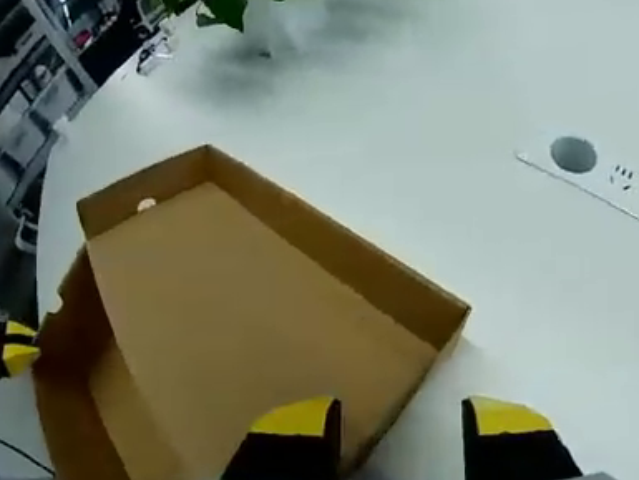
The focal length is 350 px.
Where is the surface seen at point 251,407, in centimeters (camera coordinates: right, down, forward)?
(-3.9, 8.6, 16.6)

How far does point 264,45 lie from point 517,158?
0.444m

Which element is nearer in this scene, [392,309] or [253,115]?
[392,309]

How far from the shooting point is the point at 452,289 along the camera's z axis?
21.6cm

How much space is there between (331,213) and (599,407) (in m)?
0.245

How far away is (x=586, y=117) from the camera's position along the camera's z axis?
0.760 ft

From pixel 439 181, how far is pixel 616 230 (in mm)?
144

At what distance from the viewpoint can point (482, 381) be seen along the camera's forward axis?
17.9cm

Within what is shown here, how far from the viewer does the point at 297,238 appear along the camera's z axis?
26.4 cm

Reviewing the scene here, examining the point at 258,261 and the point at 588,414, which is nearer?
the point at 588,414

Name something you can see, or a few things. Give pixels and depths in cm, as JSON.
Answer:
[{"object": "box", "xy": [249, 329], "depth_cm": 20.9}]

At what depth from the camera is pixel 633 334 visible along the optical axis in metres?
0.144

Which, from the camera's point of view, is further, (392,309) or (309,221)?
(309,221)

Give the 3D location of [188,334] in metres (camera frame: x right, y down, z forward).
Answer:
(-0.085, 0.057, 0.205)

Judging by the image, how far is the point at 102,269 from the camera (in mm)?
255

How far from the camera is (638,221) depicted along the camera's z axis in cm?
17.3

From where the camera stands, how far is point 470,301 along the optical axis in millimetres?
206

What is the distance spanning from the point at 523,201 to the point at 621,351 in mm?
129
